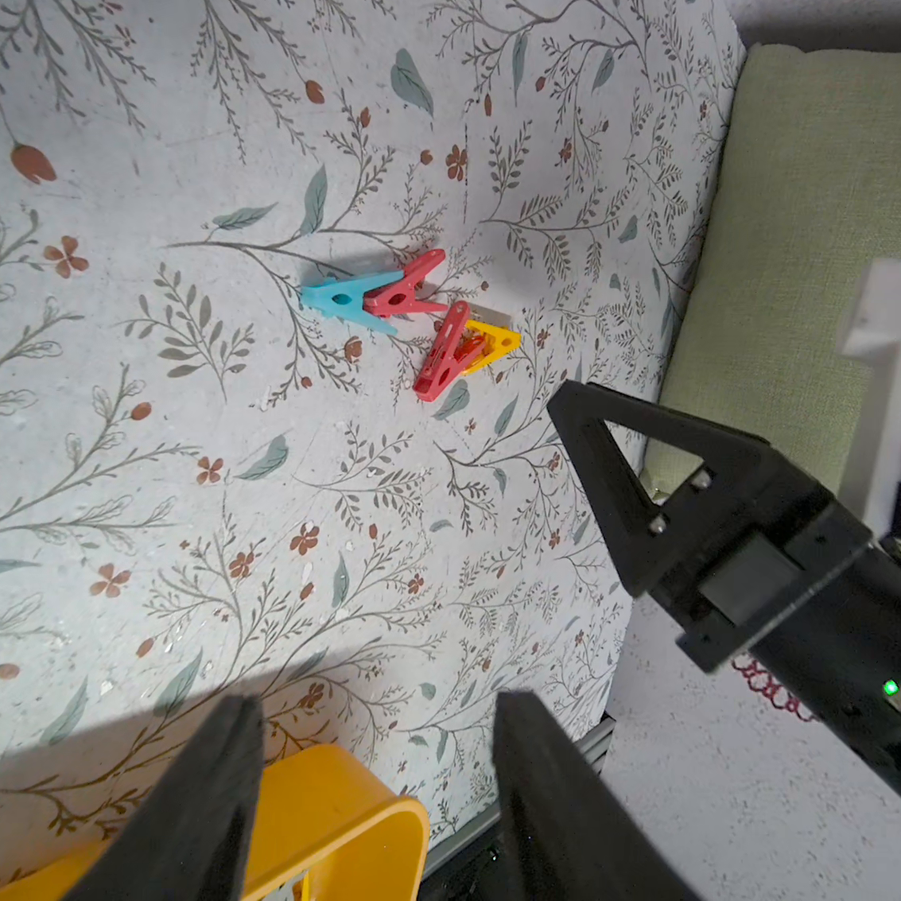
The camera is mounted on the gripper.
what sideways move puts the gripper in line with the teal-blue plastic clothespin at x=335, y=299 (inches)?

left 1.0 inches

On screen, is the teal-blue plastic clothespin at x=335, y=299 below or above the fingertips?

above

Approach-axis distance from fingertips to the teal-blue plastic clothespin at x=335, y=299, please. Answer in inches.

7.1 inches

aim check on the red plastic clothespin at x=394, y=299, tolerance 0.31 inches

no

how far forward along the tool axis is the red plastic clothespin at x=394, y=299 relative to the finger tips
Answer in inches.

7.9 inches

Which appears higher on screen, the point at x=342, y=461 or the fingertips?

the point at x=342, y=461

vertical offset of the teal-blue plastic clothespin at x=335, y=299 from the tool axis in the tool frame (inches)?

up 0.9 inches

